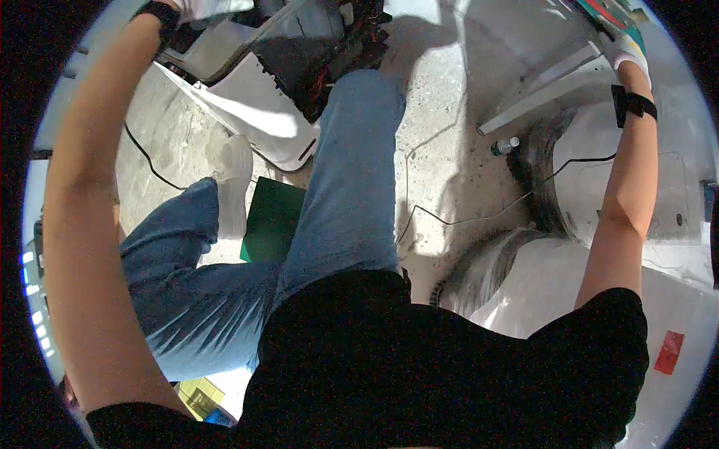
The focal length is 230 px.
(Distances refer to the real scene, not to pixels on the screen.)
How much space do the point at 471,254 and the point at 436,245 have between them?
0.143 metres

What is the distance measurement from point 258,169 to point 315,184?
0.606 meters

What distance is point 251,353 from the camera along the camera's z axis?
0.932ft

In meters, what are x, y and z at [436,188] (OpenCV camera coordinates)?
(0.229, -0.185, 0.854)

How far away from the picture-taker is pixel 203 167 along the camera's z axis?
81.4 centimetres

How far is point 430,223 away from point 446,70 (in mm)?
693

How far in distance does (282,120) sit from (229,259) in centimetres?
68.9

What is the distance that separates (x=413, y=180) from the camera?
85.0 cm

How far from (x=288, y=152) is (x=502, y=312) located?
784 mm

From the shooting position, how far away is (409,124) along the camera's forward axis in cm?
82.9

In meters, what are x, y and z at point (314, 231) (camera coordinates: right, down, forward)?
(-0.106, -0.008, 0.389)

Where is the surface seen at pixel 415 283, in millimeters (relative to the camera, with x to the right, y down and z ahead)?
(156, 185, 891)

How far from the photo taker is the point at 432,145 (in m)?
0.839

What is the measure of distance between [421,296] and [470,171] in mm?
540

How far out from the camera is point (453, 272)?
0.838 m

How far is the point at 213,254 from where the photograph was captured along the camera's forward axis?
835 millimetres

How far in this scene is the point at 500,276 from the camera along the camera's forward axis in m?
0.605

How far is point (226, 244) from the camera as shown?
85.4 centimetres
